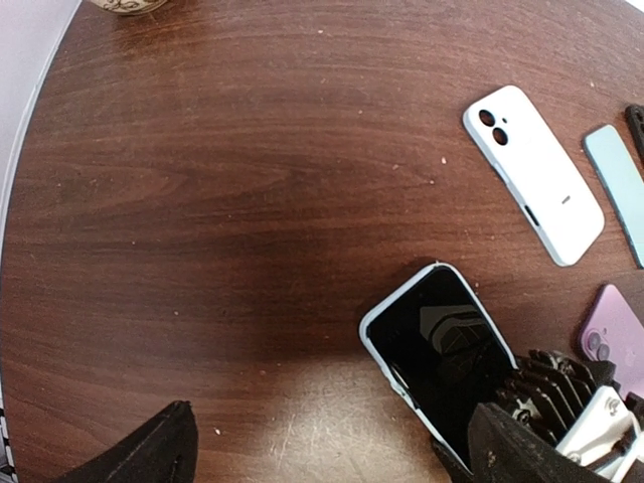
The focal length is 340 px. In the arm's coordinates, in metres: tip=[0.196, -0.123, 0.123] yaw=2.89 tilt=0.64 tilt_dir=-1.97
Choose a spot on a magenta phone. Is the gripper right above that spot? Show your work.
Magenta phone: at (611, 336)
Spot straight below the gripper: (315, 373)
Error right in the picture ≈ 0.252 m
Error up in the picture ≈ 0.006 m
Picture right, in the arm's axes = (cos(yaw), sin(yaw)) = (cos(2.89), sin(2.89)) = (-0.969, 0.249)
Picture up, in the arm's axes = (-sin(yaw), cos(yaw)) = (-0.249, -0.969)
Move = error right * picture right + error up * picture up = 0.252 * (-0.969, 0.249) + 0.006 * (-0.249, -0.969) = (-0.246, 0.057) m
Goal = tip + move = (0.196, -0.123) + (-0.246, 0.057) = (-0.050, -0.066) m
Length of the move = sqrt((-0.246)^2 + 0.057^2) = 0.253 m
Lined up (within 0.02 m)? 0.253 >= 0.02, so no
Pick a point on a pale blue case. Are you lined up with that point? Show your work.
Pale blue case: at (609, 155)
Spot straight below the gripper: (315, 373)
Error right in the picture ≈ 0.287 m
Error up in the picture ≈ 0.179 m
Picture right, in the arm's axes = (cos(yaw), sin(yaw)) = (cos(2.89), sin(2.89)) = (-0.969, 0.249)
Picture up, in the arm's axes = (-sin(yaw), cos(yaw)) = (-0.249, -0.969)
Move = error right * picture right + error up * picture up = 0.287 * (-0.969, 0.249) + 0.179 * (-0.249, -0.969) = (-0.323, -0.102) m
Goal = tip + move = (0.196, -0.123) + (-0.323, -0.102) = (-0.127, -0.225) m
Length of the move = sqrt((-0.323)^2 + (-0.102)^2) = 0.339 m
Lined up (within 0.02 m)? 0.339 >= 0.02, so no
